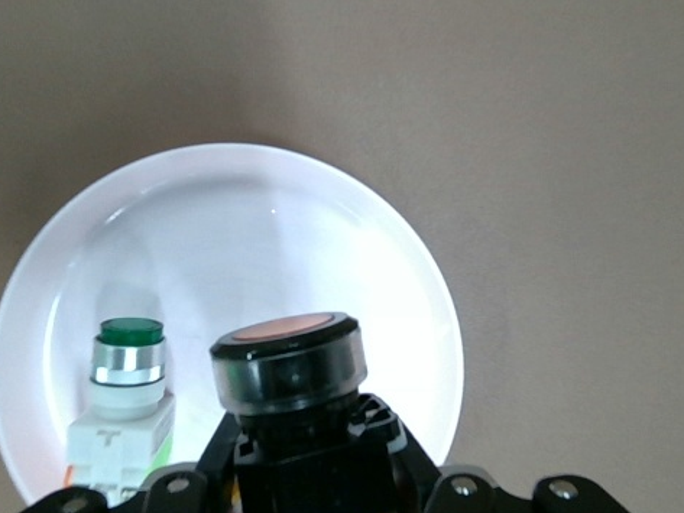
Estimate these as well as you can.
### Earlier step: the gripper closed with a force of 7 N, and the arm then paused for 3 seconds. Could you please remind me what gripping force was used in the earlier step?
7 N

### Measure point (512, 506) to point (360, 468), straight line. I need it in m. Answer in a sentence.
Between point (512, 506) and point (360, 468), the distance is 0.031 m.

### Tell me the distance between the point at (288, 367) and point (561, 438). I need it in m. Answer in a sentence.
The point at (288, 367) and point (561, 438) sit about 0.184 m from each other.

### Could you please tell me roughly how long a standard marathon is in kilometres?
About 42 kilometres

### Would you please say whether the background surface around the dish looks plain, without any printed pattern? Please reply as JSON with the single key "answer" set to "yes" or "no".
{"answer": "yes"}

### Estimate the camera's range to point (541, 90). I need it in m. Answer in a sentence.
Point (541, 90) sits 0.235 m from the camera.

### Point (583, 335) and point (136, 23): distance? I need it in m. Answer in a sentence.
Point (583, 335) and point (136, 23) are 0.231 m apart.

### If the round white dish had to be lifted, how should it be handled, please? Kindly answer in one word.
Carefully

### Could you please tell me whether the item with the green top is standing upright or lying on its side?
It is standing upright.

